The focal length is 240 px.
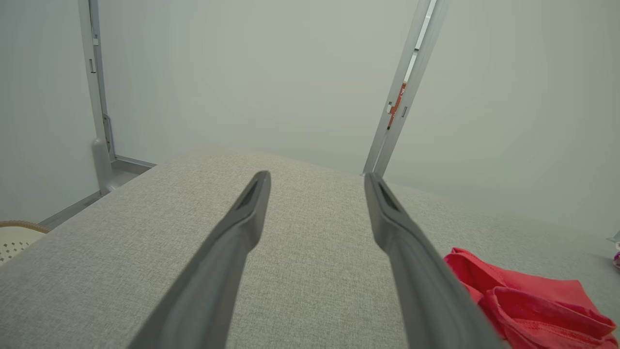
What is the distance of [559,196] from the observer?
31.50 inches

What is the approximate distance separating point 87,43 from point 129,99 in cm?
30.2

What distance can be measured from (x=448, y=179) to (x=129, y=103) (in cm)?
120.5

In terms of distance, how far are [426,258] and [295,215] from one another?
0.944 ft

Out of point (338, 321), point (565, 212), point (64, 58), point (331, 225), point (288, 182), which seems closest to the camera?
point (338, 321)

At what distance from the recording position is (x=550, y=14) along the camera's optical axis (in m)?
0.61

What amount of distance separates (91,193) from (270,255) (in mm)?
758

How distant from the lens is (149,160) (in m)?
0.95

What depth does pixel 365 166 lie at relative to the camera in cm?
85.8

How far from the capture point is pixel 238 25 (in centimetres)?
72.3

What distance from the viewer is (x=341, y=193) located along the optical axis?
432 millimetres

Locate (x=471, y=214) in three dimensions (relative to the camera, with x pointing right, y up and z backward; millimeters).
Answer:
(325, -95, -466)

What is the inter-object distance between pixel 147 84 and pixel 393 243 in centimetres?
101.5

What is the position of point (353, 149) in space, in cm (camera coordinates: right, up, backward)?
(15.8, 6.4, -84.0)

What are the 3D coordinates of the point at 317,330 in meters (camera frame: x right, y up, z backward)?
(0.008, -0.152, -0.216)

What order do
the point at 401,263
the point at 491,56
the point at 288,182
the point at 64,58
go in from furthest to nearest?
the point at 491,56
the point at 64,58
the point at 288,182
the point at 401,263

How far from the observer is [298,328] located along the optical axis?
0.21 m

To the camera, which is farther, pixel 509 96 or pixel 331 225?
pixel 509 96

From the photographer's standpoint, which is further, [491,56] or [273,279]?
[491,56]

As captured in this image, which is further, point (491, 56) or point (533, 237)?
point (491, 56)

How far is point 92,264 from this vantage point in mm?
230

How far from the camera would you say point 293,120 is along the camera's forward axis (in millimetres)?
824

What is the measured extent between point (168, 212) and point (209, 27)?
0.67m
